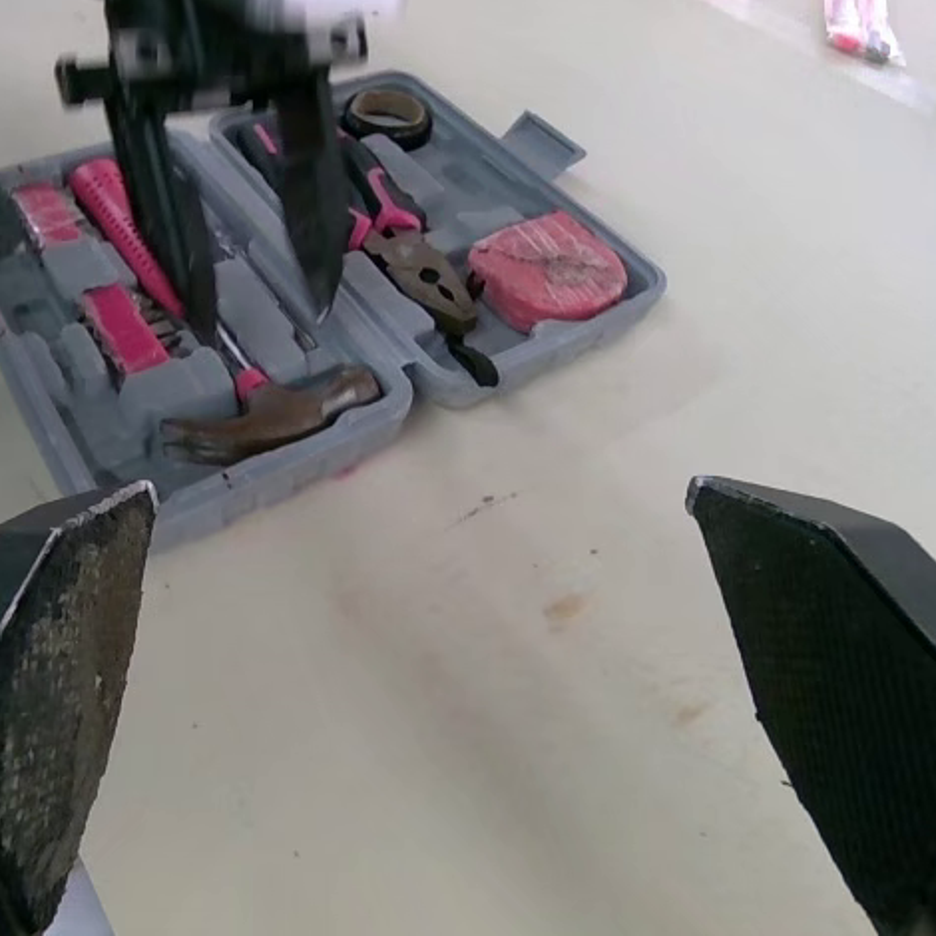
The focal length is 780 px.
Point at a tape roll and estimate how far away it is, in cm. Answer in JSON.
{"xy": [391, 114], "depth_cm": 39.0}
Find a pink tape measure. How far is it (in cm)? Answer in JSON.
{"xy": [548, 267], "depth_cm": 31.7}
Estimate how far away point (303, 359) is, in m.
0.279
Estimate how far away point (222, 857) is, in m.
0.190
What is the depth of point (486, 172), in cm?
36.9
